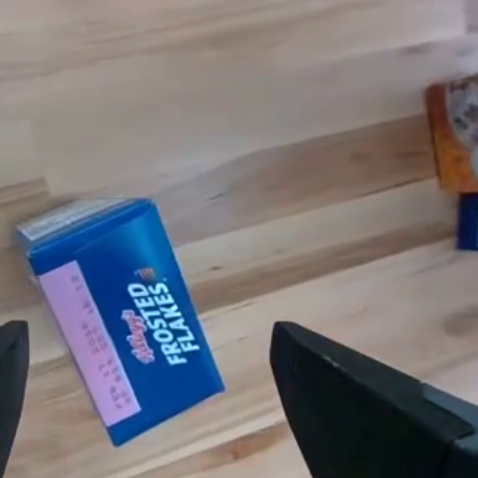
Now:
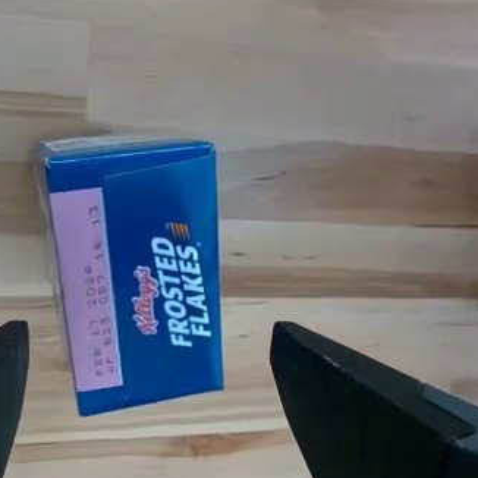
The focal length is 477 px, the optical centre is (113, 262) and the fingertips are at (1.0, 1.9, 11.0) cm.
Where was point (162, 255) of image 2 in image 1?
[139, 297]
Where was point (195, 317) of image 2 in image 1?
[182, 337]
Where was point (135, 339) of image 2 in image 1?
[139, 369]
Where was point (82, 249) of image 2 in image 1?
[75, 311]
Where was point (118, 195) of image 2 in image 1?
[90, 262]
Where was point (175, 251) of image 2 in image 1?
[148, 290]
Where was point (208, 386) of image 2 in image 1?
[212, 390]
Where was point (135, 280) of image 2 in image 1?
[124, 322]
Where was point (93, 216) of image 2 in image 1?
[75, 283]
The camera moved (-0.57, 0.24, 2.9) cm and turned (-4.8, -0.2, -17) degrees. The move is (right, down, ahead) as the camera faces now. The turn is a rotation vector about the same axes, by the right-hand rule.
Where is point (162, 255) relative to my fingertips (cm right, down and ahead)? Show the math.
Same point in image 1: (139, 297)
Lens distortion: small
With the camera's turn undone = (139, 297) rotated by (4.8, 0.2, 17) degrees = (135, 264)
Shift in x = 135 − 162 = -27 px
Pixels from centre = 135 − 113 = 22 px
Depth = (focal length × move right − pixels from centre × move ahead) / shift = (477 × (-0.57) − 22 × 2.9) / (-27) = (-271.89 − 63.8) / (-27) = -335.69 / (-27) = 12.4 cm
Right of the camera = (x − centre x) × depth / focal length = (162 − 113) × 12.4 / 477 = 1.3 cm
Down from the camera = (y − centre y) × depth / focal length = (255 − 262) × 12.4 / 477 = -0.2 cm
From the fingertips = (right, down, depth) − fingertips = (1.3, -0.2, 12.4) − (1.0, 1.9, 11.0) = (0.3, -2.1, 1.4) cm
Between the fingers? no
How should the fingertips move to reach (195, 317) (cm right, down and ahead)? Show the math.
Same point in image 1: (182, 337)
Lens distortion: small
With the camera's turn undone = (182, 337) rotated by (4.8, 0.2, 17) degrees = (164, 314)
Shift in x = 164 − 195 = -31 px
Pixels from centre = 164 − 113 = 51 px
Depth = (focal length × move right − pixels from centre × move ahead) / shift = (477 × (-0.57) − 51 × 2.9) / (-31) = (-271.89 − 147.9) / (-31) = -419.79 / (-31) = 13.5 cm
Right of the camera = (x − centre x) × depth / focal length = (195 − 113) × 13.5 / 477 = 2.3 cm
Down from the camera = (y − centre y) × depth / focal length = (317 − 262) × 13.5 / 477 = 1.6 cm
From the fingertips = (right, down, depth) − fingertips = (2.3, 1.6, 13.5) − (1.0, 1.9, 11.0) = (1.3, -0.3, 2.5) cm
Between the fingers? no
